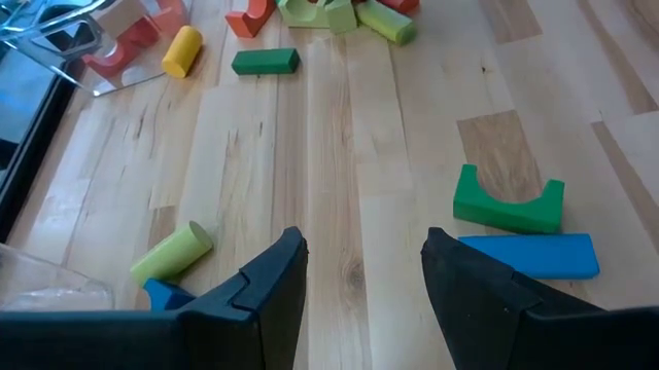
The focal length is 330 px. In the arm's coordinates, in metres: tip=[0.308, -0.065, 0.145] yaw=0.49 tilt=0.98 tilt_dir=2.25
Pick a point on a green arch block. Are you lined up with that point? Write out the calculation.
Green arch block: pixel (505, 214)
Where the gripper would land if lowered vertically: (405, 330)
Offset right in the image ~ 0.072 m
Offset up in the image ~ 0.056 m
Image right, in the arm's axes = (cos(yaw), sin(yaw)) = (cos(0.49), sin(0.49)) = (0.882, 0.471)
Image up, in the arm's axes = (-sin(yaw), cos(yaw)) = (-0.471, 0.882)
Move = offset right * image right + offset up * image up = 0.072 * (0.882, 0.471) + 0.056 * (-0.471, 0.882) = (0.037, 0.083) m
New position = tip + move = (0.308, -0.065) + (0.037, 0.083) = (0.345, 0.018) m
Distance to move = sqrt(0.037**2 + 0.083**2) = 0.091 m
Lined up (within 0.02 m)? 0.091 >= 0.02, so no
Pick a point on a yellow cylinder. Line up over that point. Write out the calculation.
Yellow cylinder: pixel (182, 49)
Where the gripper would land if lowered vertically: (405, 330)
Offset right in the image ~ -0.221 m
Offset up in the image ~ 0.321 m
Image right, in the arm's axes = (cos(yaw), sin(yaw)) = (cos(0.49), sin(0.49)) = (0.882, 0.471)
Image up, in the arm's axes = (-sin(yaw), cos(yaw)) = (-0.471, 0.882)
Move = offset right * image right + offset up * image up = -0.221 * (0.882, 0.471) + 0.321 * (-0.471, 0.882) = (-0.346, 0.179) m
New position = tip + move = (0.308, -0.065) + (-0.346, 0.179) = (-0.038, 0.114) m
Distance to move = sqrt((-0.346)**2 + 0.179**2) = 0.390 m
Lined up before moving (within 0.02 m)? 0.390 >= 0.02, so no
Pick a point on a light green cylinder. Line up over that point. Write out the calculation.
Light green cylinder: pixel (172, 252)
Where the gripper would land if lowered vertically: (405, 330)
Offset right in the image ~ -0.174 m
Offset up in the image ~ 0.062 m
Image right, in the arm's axes = (cos(yaw), sin(yaw)) = (cos(0.49), sin(0.49)) = (0.882, 0.471)
Image up, in the arm's axes = (-sin(yaw), cos(yaw)) = (-0.471, 0.882)
Move = offset right * image right + offset up * image up = -0.174 * (0.882, 0.471) + 0.062 * (-0.471, 0.882) = (-0.183, -0.027) m
New position = tip + move = (0.308, -0.065) + (-0.183, -0.027) = (0.125, -0.092) m
Distance to move = sqrt((-0.183)**2 + (-0.027)**2) = 0.185 m
Lined up before moving (within 0.02 m)? 0.185 >= 0.02, so no
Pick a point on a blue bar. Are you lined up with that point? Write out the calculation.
Blue bar: pixel (530, 255)
Where the gripper would land if lowered vertically: (405, 330)
Offset right in the image ~ 0.082 m
Offset up in the image ~ 0.033 m
Image right, in the arm's axes = (cos(yaw), sin(yaw)) = (cos(0.49), sin(0.49)) = (0.882, 0.471)
Image up, in the arm's axes = (-sin(yaw), cos(yaw)) = (-0.471, 0.882)
Move = offset right * image right + offset up * image up = 0.082 * (0.882, 0.471) + 0.033 * (-0.471, 0.882) = (0.057, 0.068) m
New position = tip + move = (0.308, -0.065) + (0.057, 0.068) = (0.365, 0.003) m
Distance to move = sqrt(0.057**2 + 0.068**2) = 0.089 m
Lined up (within 0.02 m)? 0.089 >= 0.02, so no
